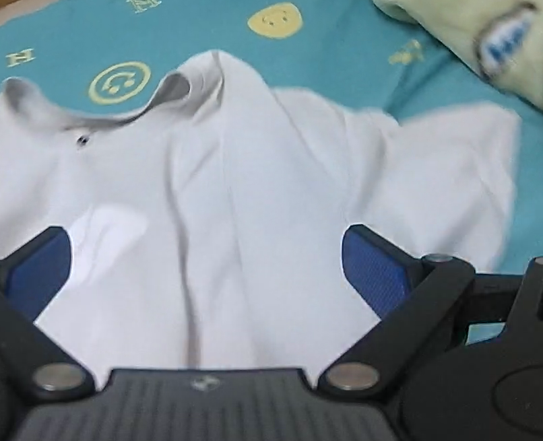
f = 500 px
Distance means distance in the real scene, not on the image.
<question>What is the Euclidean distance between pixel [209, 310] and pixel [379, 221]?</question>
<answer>Around 4.9 inches, point to point.</answer>
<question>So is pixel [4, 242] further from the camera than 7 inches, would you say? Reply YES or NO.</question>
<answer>YES.</answer>
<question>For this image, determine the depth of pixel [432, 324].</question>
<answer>Maybe 3.0 inches.</answer>
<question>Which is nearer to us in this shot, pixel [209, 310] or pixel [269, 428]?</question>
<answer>It looks like pixel [269, 428] is nearer.</answer>
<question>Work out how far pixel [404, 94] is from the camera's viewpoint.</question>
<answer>Roughly 16.9 inches from the viewpoint.</answer>
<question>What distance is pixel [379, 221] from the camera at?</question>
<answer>Approximately 13.1 inches.</answer>
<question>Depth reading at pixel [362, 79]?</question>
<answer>Somewhere near 17.7 inches.</answer>
